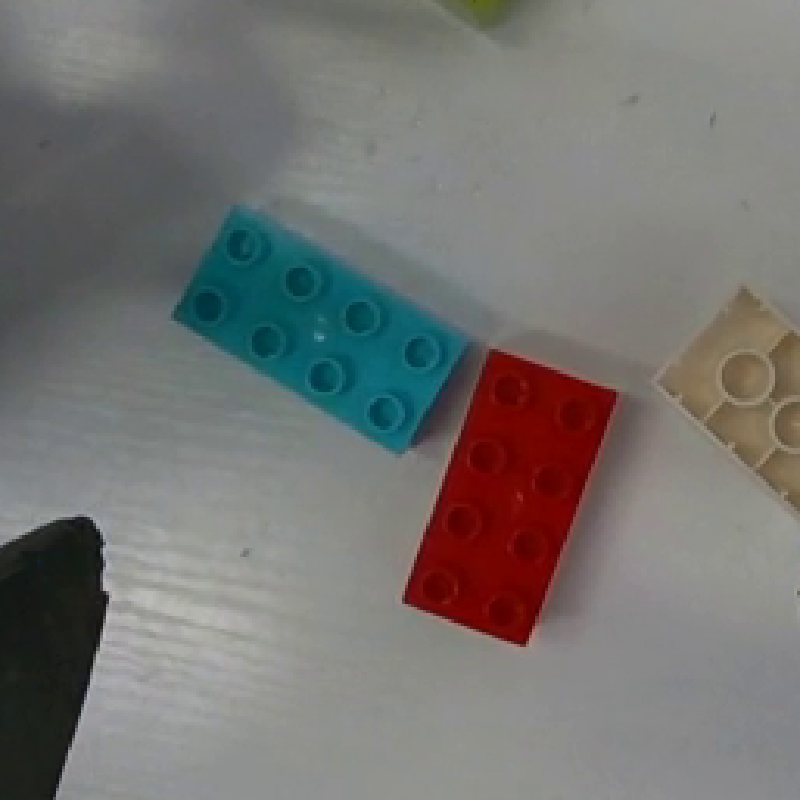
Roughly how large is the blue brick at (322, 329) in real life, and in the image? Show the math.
True size ~ 6.3 cm
Edge pixels: (206, 259), (438, 400)
Size in pixels = sqrt((438 - 206)**2 + (400 - 259)**2) = 271 px
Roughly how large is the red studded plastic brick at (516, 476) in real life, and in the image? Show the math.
True size ~ 6.2 cm
Edge pixels: (465, 623), (554, 371)
Size in pixels = sqrt((554 - 465)**2 + (623 - 371)**2) = 267 px
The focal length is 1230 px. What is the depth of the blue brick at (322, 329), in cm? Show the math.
Depth = focal length * true size / size in pixels = 1230 * 6.3 / 271 = 28.6 cm
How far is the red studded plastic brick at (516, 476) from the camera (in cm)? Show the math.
Depth = focal length * true size / size in pixels = 1230 * 6.2 / 267 = 28.6 cm
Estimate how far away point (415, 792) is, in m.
0.307
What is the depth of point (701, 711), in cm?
30.0
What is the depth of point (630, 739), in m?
0.302
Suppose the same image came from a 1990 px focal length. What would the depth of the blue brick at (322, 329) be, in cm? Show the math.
Depth = focal length * true size / size in pixels = 1990 * 6.3 / 271 = 46.3 cm
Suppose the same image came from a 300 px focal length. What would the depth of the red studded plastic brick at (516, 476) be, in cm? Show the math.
Depth = focal length * true size / size in pixels = 300 * 6.2 / 267 = 7.0 cm
